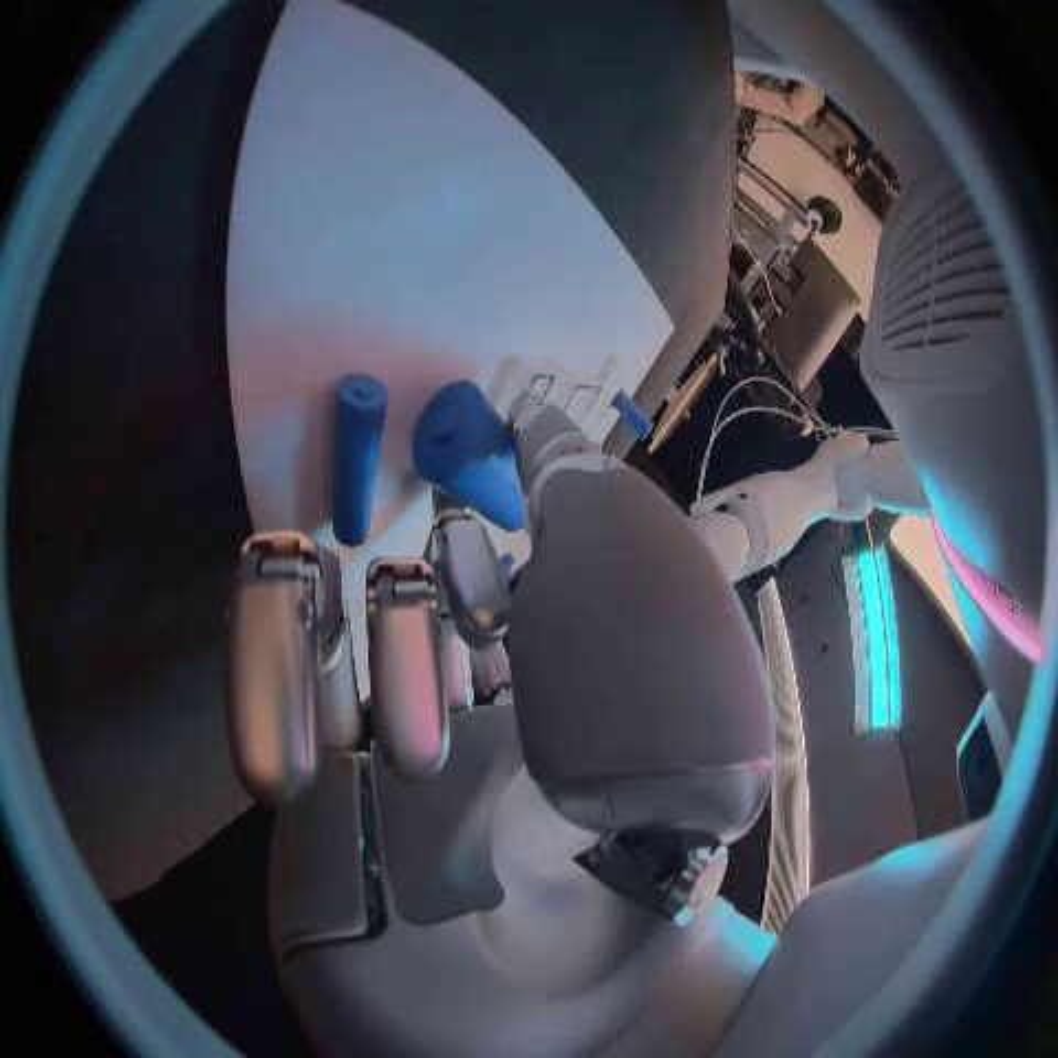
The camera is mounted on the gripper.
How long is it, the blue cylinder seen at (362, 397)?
4.7 cm
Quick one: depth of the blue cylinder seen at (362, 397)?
7.0 cm
